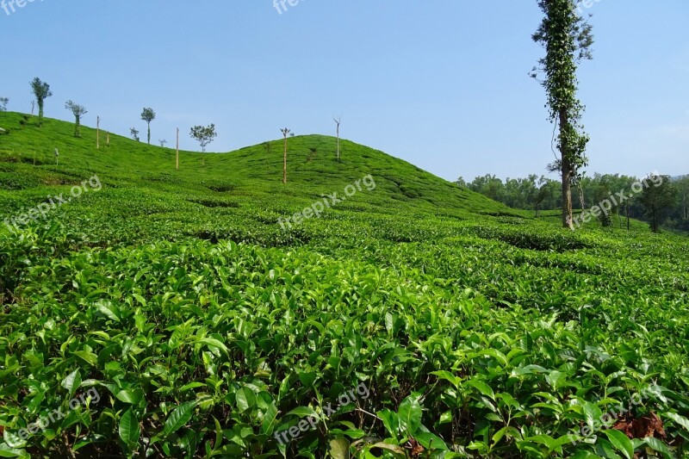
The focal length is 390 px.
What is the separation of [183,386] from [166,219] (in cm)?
1124

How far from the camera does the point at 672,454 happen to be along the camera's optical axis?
196 cm

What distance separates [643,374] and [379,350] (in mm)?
1791

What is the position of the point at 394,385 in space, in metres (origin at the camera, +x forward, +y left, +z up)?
(2.44, -0.31, -0.97)

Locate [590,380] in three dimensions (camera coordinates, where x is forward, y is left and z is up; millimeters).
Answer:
(2377, -1496, -917)

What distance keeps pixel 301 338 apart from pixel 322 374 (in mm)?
558

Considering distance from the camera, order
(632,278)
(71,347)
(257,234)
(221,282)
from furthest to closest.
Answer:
(257,234), (632,278), (221,282), (71,347)

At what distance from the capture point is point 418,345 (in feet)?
8.54

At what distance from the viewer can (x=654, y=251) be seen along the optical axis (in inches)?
492

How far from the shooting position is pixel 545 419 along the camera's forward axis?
2.23 m

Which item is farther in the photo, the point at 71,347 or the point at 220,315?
the point at 220,315

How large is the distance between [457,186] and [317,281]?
64154 mm

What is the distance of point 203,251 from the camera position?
17.9 ft

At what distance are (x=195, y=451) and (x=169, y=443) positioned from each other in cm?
18

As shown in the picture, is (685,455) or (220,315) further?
(220,315)

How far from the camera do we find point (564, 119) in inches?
826

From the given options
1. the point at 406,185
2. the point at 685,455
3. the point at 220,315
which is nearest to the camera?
the point at 685,455

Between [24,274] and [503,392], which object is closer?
[503,392]

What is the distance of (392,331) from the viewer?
116 inches

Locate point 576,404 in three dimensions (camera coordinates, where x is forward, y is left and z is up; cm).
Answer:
(208, -124, -93)

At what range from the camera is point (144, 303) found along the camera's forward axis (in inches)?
130

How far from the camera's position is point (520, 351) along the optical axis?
252 centimetres

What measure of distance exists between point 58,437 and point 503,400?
2356 millimetres
